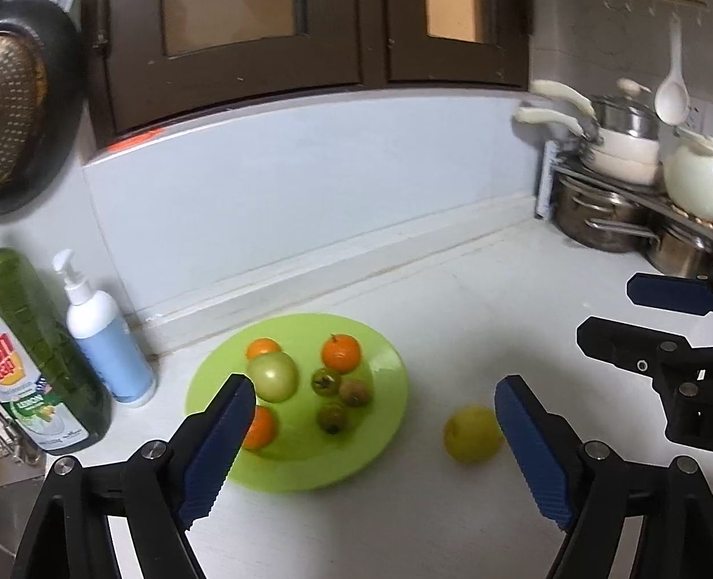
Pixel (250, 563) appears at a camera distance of 0.20 metres.
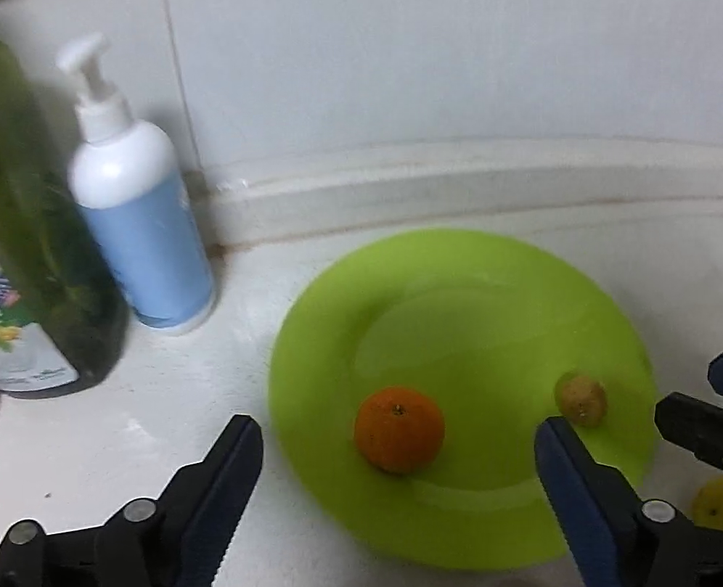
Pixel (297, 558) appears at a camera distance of 0.18 metres.
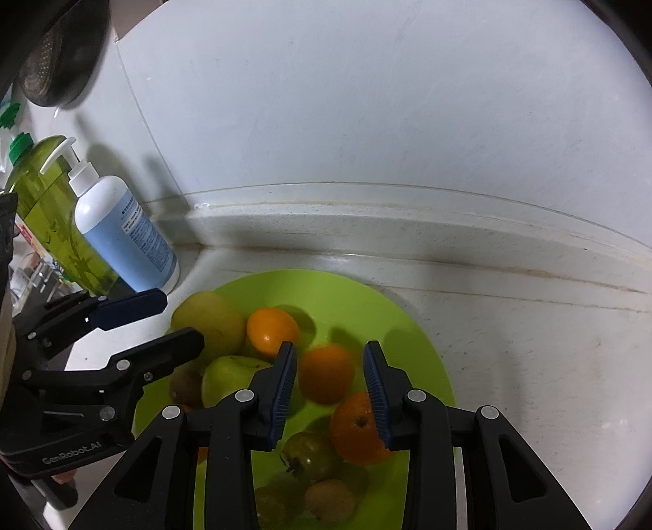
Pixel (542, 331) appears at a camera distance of 0.14 metres.
